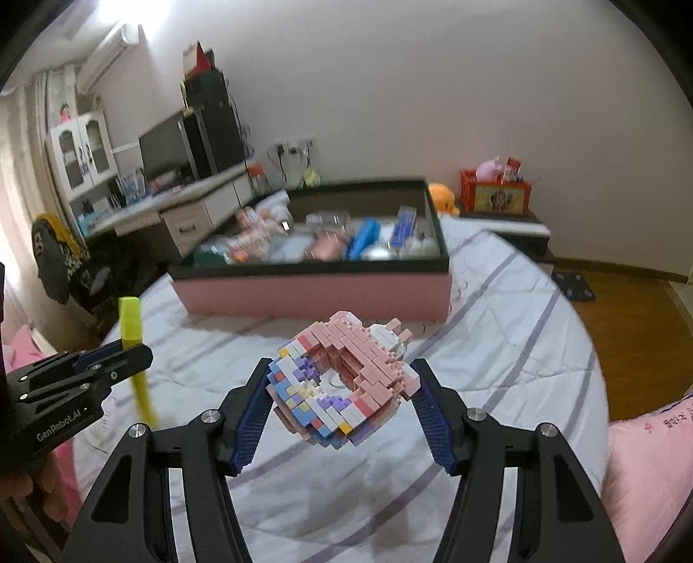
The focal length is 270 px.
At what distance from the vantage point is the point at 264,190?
1.337 m

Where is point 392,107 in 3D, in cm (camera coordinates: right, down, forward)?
(24.4, -90.6, 102.5)

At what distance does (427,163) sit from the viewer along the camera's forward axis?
1171 millimetres

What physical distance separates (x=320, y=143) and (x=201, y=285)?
1249 mm

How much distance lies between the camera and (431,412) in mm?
85

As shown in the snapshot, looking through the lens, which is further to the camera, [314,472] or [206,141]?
[206,141]

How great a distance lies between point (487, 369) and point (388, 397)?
0.371 feet

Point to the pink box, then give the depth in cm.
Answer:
(311, 294), 22.0 cm

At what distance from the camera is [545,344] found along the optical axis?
0.532 ft

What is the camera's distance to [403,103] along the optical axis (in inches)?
39.41

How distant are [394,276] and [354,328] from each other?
0.096 meters

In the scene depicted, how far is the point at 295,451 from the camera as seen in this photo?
0.467ft

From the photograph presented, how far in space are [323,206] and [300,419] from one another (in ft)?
1.186

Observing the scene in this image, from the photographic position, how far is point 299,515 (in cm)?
10.9

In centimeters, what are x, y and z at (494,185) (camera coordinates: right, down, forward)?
(67.4, -49.2, 96.1)

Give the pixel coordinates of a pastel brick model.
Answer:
(342, 381)

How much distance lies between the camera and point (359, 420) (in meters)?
0.085

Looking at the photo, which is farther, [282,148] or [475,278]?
[282,148]

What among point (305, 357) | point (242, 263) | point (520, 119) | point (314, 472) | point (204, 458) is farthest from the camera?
point (520, 119)
